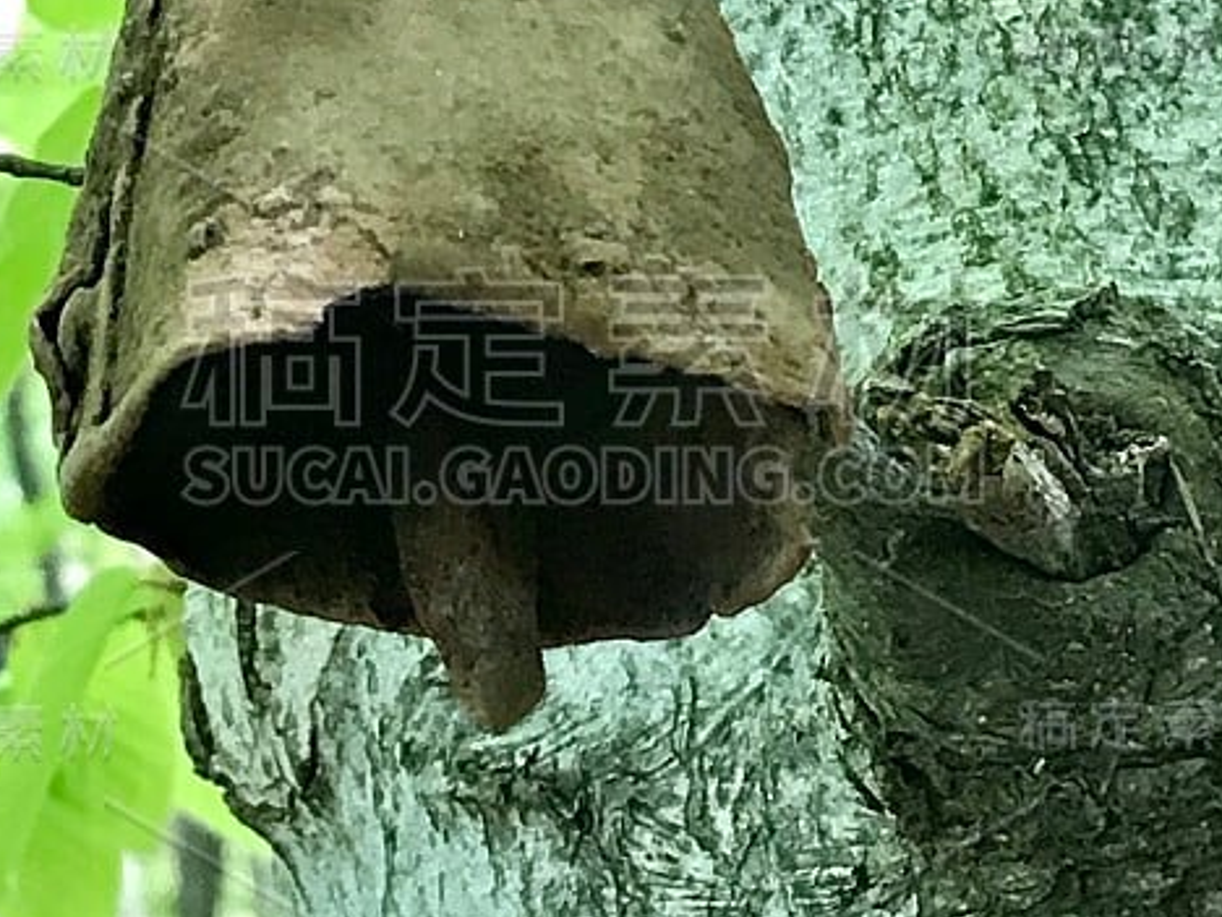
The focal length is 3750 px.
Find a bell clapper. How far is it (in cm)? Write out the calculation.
Pixel: (473, 591)
Edge pixels: (419, 427), (515, 722)
Size in pixels = √((515 - 419)² + (722 - 427)²) = 310 px
Physical size ≈ 3.5 cm
Depth = focal length · physical size / size in pixels = 3750 · 3.5 / 310 = 42.3 cm
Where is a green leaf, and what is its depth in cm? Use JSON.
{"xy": [53, 701], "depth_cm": 76.8}
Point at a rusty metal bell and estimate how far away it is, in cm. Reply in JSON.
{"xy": [432, 194], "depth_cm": 37.8}
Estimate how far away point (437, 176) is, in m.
0.379
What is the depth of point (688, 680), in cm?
51.9
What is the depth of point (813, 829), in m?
0.501
